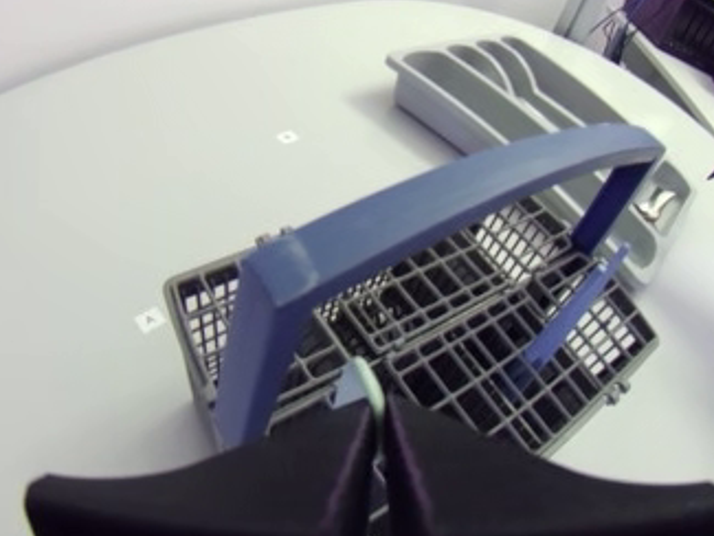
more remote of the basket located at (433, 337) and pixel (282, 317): the basket located at (433, 337)
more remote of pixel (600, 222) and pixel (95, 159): pixel (95, 159)
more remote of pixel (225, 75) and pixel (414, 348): pixel (225, 75)
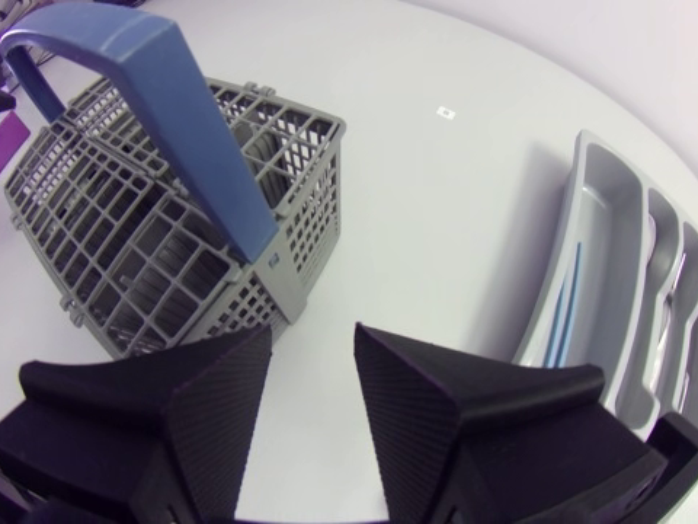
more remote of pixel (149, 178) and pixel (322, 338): pixel (322, 338)
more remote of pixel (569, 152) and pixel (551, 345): pixel (569, 152)
